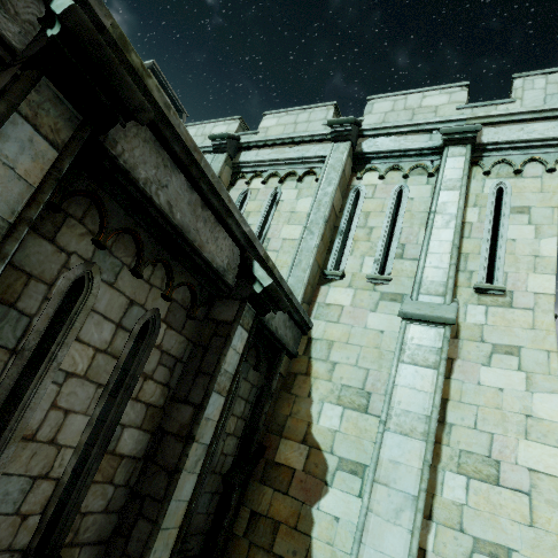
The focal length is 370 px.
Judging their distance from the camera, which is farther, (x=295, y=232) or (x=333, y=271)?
(x=295, y=232)

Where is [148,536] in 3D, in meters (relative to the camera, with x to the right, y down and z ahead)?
(-1.37, 2.71, 3.63)

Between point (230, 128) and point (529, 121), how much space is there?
799 centimetres

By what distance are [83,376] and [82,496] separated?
122 centimetres

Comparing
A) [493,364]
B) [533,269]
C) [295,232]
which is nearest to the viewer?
[493,364]

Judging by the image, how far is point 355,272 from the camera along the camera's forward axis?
8.01 metres

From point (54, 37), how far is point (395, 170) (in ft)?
26.5

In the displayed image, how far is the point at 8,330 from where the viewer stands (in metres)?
2.70

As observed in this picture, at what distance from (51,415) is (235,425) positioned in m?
3.36

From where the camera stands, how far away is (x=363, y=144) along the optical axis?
9556mm

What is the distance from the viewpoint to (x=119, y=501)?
12.5 feet

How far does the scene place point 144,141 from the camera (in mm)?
3481

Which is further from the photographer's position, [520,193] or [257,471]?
[520,193]

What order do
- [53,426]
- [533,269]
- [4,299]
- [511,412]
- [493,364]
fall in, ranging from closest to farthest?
1. [4,299]
2. [53,426]
3. [511,412]
4. [493,364]
5. [533,269]

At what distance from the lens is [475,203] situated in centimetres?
787

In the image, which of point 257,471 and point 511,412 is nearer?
point 511,412

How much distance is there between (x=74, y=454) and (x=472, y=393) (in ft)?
18.7

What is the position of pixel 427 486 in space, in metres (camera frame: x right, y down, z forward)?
(2.18, 3.07, 5.42)

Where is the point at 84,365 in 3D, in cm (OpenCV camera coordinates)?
(-184, 82, 331)

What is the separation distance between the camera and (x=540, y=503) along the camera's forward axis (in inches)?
195

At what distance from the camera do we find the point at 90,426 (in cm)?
340

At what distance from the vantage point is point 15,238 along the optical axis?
225 centimetres

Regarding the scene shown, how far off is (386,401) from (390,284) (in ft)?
8.53
